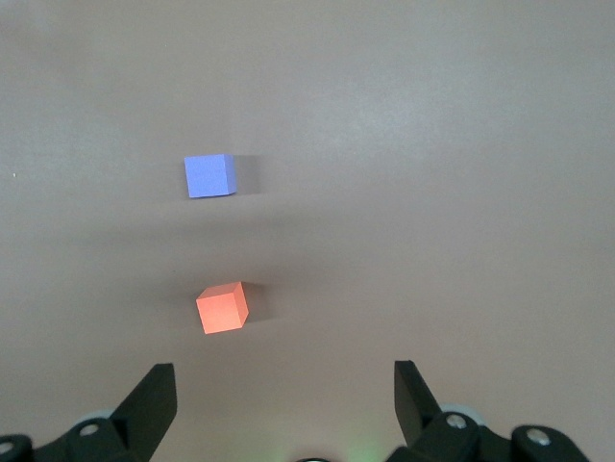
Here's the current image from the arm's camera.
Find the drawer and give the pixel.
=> Can't see any drawer
Compute the depth of the surface at [102, 138] in camera coordinates.
=> 597 mm
Is the surface at [307, 226] less than 1000 mm out from the lens? (yes/no)
=> Yes
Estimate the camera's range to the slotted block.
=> Slotted block not found
The purple block seen at [209, 174] to the surface at [95, 264], how far?
=> 284 mm
